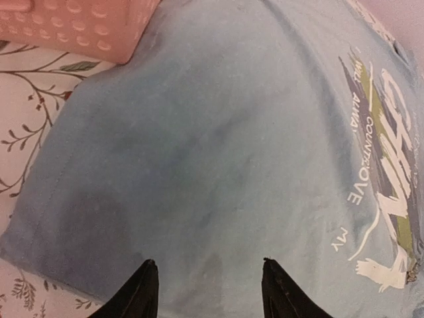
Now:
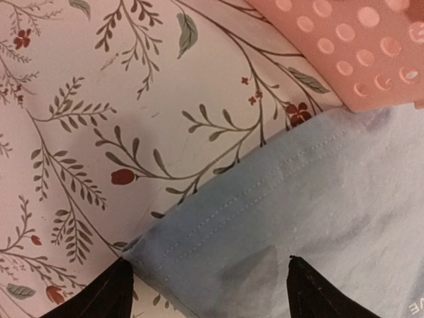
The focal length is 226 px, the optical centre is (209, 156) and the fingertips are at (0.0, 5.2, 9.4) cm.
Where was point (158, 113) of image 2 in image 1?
out of view
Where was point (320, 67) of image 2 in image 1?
[78, 51]
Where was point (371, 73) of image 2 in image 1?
[90, 30]
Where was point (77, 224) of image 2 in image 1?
out of view
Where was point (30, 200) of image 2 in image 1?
out of view
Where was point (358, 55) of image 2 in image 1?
[75, 27]
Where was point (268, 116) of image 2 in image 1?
[52, 110]
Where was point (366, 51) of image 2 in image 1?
[73, 21]
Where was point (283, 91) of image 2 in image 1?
[59, 86]
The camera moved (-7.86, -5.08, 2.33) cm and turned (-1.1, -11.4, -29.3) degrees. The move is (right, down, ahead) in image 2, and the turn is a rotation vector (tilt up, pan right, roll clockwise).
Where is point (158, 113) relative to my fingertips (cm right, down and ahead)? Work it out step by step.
Same point in image 1: out of view, so can't triangulate
Depth: about 10.0 cm
Right of the camera = (x - centre x) * depth / focal length = (158 - 209) * 10.0 / 226 = -2.3 cm
Down from the camera = (y - centre y) * depth / focal length = (113 - 156) * 10.0 / 226 = -1.9 cm
From the fingertips = (right, down, depth) - fingertips = (-2.3, -1.9, 10.0) - (0.0, 5.2, 9.4) = (-2.3, -7.1, 0.6) cm
Between the fingers? no
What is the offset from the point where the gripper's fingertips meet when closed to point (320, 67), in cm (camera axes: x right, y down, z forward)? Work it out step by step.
Same point in image 1: (78, 51)
Lens distortion: too large to triangulate
Depth: about 10.8 cm
Right of the camera: about 6.1 cm
Down from the camera: about -4.9 cm
From the fingertips = (right, down, depth) - fingertips = (6.1, -4.9, 10.8) - (0.0, 5.2, 9.4) = (6.1, -10.1, 1.4) cm
Between the fingers? no
